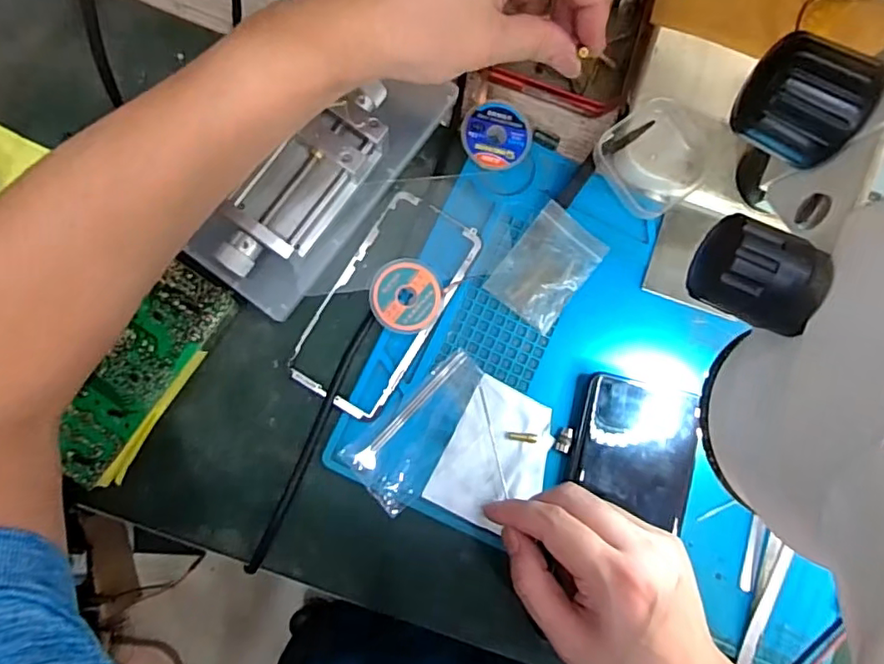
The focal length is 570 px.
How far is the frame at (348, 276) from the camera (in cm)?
36.4
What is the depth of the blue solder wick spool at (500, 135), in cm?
37.5
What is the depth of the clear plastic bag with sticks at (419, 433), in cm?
36.1
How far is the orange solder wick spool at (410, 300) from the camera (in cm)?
36.0
